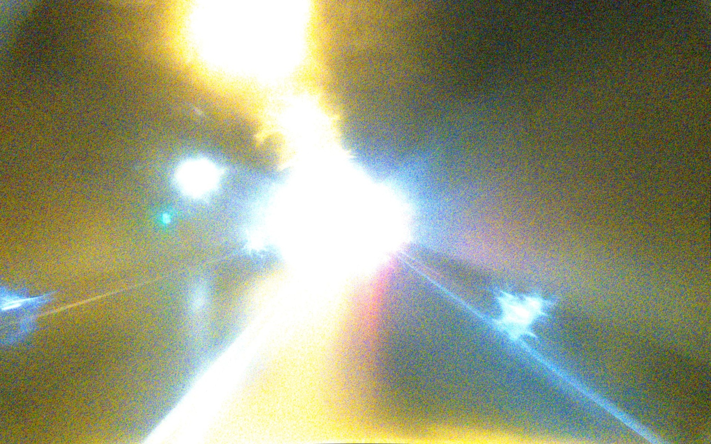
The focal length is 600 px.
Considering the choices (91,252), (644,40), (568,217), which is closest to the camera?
(644,40)

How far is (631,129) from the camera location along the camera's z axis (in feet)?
27.0

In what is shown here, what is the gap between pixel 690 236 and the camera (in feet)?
22.7

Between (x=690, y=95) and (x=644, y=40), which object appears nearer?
(x=690, y=95)

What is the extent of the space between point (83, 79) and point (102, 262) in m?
4.59

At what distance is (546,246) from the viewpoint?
11772 mm

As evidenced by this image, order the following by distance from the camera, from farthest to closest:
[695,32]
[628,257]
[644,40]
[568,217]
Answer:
[568,217]
[628,257]
[644,40]
[695,32]

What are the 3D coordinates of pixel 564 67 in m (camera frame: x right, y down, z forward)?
(3.37, -2.39, 9.93)

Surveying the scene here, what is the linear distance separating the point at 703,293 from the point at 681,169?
147cm

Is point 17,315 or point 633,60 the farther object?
point 17,315

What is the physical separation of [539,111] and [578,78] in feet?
6.82

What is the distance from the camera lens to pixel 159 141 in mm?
19633

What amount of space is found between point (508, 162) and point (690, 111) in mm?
7648

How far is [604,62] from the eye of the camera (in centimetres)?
899

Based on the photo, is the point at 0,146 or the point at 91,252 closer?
the point at 0,146

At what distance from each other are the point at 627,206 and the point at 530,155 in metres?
4.54

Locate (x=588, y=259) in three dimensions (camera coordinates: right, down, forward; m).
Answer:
(3.68, 0.64, 9.66)

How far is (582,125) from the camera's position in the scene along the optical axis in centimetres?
1000

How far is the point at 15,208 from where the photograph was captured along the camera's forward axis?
38.7 ft

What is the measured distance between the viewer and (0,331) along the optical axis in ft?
26.3

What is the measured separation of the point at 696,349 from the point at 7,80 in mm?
11680

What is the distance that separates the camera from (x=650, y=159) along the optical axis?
7.83m

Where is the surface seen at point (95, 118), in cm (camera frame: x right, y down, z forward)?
(-667, -239, 1498)
